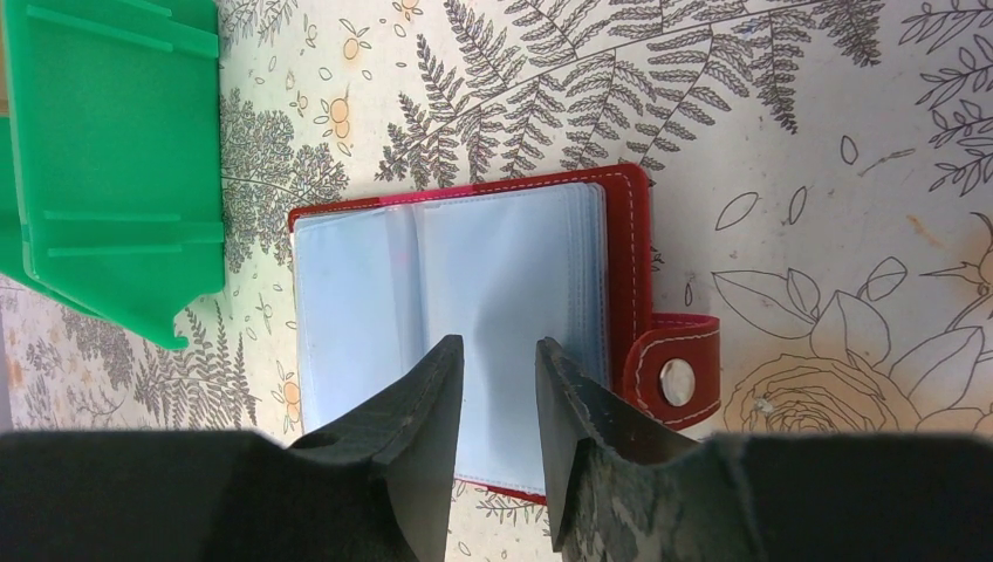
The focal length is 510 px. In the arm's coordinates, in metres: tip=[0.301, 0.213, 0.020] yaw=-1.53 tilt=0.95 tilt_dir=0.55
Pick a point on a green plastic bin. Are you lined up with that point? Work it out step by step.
Green plastic bin: pixel (111, 59)
Spot straight below the gripper: (513, 344)
Offset right in the image: about -0.175 m
Offset up in the image: about 0.109 m
Image right, in the arm's axes = (cos(yaw), sin(yaw)) = (cos(-1.53), sin(-1.53)) = (0.041, -0.999)
Image up, in the arm's axes = (-sin(yaw), cos(yaw)) = (0.999, 0.041)
Move = offset right * image right + offset up * image up = -0.175 * (0.041, -0.999) + 0.109 * (0.999, 0.041) = (0.102, 0.179) m
New position = tip + move = (0.301, 0.213) + (0.102, 0.179) = (0.403, 0.392) m
Length of the move = sqrt(0.102^2 + 0.179^2) = 0.206 m
Lined up (within 0.02 m)? 0.206 >= 0.02, so no
